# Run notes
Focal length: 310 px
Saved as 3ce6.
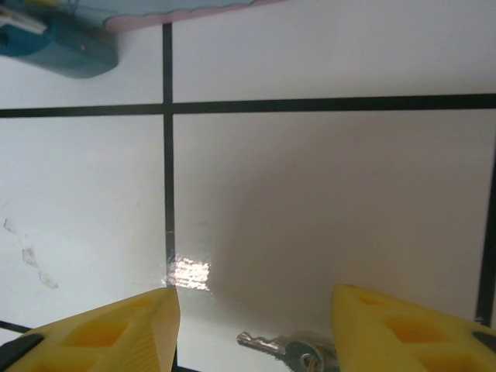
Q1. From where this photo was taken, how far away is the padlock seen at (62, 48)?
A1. 93 mm

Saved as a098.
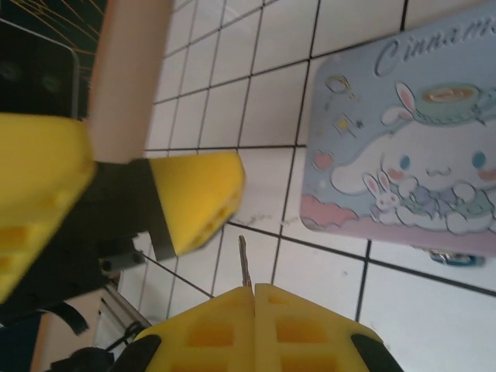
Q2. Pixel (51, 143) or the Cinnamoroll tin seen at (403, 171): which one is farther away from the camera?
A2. the Cinnamoroll tin seen at (403, 171)

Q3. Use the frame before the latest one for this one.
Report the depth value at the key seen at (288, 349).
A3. 104 mm

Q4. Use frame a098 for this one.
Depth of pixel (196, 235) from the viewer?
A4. 160 mm

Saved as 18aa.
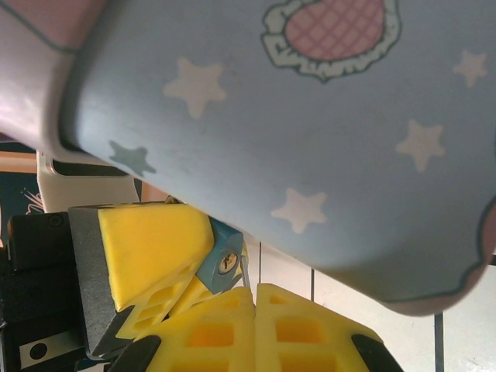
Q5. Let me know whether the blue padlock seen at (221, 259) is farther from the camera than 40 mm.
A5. yes

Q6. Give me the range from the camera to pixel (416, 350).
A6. 140 mm

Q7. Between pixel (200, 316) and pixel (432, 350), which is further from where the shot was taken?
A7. pixel (432, 350)

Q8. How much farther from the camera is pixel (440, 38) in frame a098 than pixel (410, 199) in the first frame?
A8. 82 mm

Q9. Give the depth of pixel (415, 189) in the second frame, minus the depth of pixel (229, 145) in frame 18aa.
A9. 118 mm

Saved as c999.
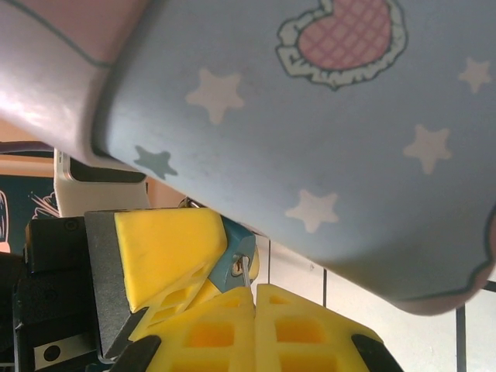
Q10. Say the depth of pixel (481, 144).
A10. 44 mm

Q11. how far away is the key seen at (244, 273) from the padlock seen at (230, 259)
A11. 13 mm

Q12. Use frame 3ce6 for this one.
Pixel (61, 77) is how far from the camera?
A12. 119 mm

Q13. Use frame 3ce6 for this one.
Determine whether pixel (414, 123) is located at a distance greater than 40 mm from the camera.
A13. yes

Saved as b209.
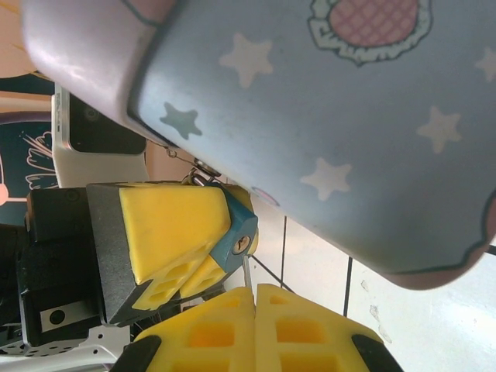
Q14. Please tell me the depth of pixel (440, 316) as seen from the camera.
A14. 156 mm

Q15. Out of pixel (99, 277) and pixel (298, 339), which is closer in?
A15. pixel (298, 339)

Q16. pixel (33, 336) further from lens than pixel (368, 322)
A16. no

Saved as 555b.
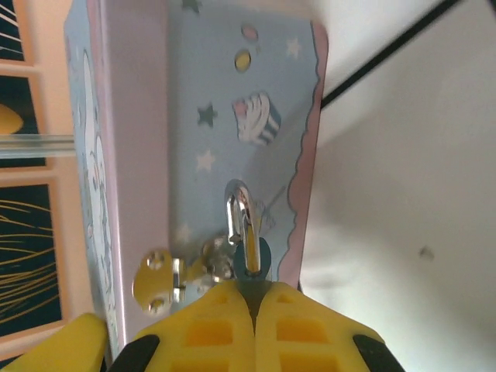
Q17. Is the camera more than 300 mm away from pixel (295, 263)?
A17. no

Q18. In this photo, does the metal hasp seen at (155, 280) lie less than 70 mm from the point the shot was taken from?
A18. no

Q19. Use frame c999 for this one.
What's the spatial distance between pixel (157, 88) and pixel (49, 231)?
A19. 120 mm

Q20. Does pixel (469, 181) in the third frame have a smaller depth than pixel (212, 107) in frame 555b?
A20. yes

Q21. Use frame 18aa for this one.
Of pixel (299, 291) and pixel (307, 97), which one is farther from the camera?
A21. pixel (299, 291)

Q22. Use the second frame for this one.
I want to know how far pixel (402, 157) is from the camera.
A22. 175 mm

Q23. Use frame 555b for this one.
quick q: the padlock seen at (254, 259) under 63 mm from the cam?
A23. no

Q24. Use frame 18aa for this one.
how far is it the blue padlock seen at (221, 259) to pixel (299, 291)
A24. 155 mm

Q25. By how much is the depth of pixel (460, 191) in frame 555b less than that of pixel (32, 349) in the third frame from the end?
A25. 48 mm

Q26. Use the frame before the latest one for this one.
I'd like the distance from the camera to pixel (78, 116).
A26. 160 mm

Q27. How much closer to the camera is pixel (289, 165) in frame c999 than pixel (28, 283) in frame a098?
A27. 73 mm

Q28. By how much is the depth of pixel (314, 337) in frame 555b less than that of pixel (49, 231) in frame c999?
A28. 67 mm

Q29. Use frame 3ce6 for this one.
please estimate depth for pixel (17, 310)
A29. 143 mm

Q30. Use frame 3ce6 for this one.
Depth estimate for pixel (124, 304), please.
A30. 78 mm

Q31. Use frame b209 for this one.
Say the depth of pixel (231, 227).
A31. 109 mm

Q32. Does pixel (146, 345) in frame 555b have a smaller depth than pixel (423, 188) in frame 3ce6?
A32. yes

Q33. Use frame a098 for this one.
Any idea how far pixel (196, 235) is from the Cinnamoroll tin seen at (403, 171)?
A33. 122 mm

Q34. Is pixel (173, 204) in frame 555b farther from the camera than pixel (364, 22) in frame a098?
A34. no

